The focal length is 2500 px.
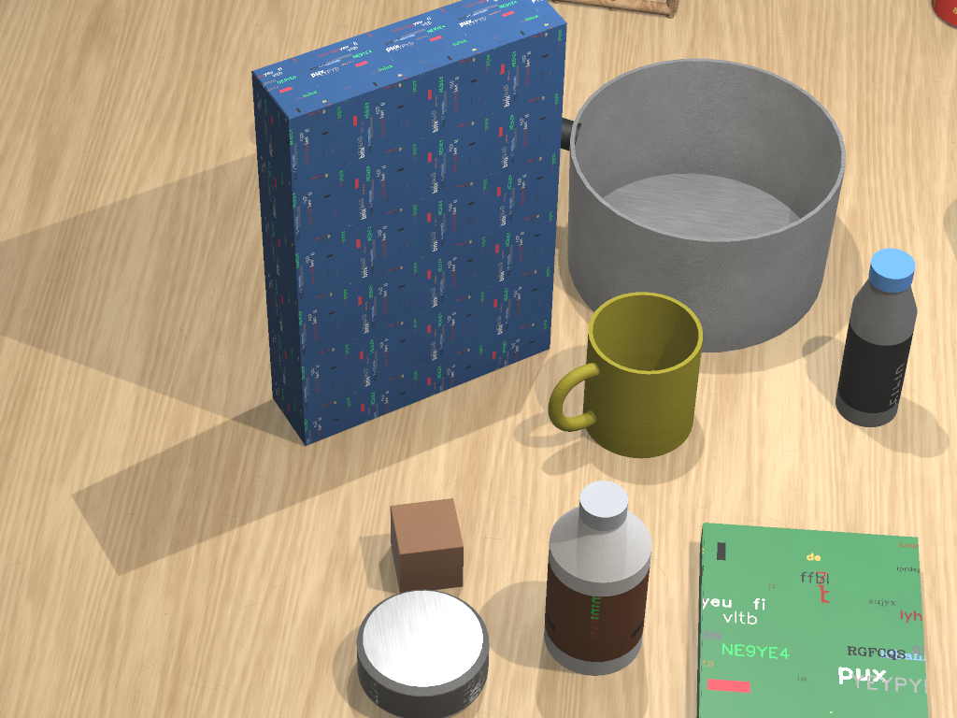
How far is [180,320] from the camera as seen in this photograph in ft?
6.041

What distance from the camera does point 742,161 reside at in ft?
6.348

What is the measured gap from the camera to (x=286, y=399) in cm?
175.8

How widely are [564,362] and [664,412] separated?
12.0cm

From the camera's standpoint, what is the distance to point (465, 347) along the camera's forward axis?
1.775 m

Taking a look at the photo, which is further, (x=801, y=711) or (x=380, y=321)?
(x=380, y=321)

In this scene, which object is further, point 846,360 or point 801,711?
point 846,360

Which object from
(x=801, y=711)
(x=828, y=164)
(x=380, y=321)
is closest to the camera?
(x=801, y=711)

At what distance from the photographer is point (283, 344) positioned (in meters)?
1.716

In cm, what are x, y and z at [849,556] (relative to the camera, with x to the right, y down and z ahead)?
(24.7, 13.2, 166.3)

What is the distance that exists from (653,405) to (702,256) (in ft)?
0.381

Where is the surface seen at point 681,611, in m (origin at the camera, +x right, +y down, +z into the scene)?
(0.135, 0.168, 1.661)

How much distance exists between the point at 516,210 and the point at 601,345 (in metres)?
0.125

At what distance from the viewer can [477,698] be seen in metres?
1.610

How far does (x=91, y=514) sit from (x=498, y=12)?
443 mm

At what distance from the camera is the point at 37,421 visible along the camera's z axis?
177.0 cm

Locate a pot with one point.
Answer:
[705,183]

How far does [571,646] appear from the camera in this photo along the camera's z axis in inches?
63.30
